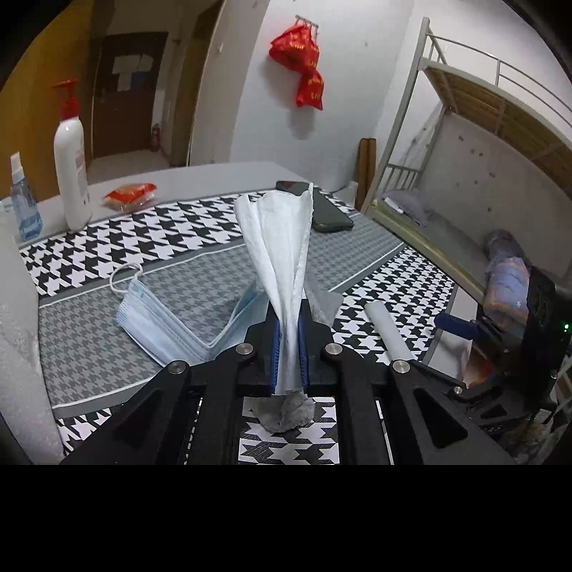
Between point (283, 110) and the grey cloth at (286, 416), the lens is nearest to the grey cloth at (286, 416).
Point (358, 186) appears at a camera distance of 2.11 m.
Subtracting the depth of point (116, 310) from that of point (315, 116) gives 1.27 m.
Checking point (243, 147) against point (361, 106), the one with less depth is point (243, 147).
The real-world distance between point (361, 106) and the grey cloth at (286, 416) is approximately 2.16 m.
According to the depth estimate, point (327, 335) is 0.09 m from the camera.
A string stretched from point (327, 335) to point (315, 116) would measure 1.68 m.
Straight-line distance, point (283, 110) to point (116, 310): 1.45 m.
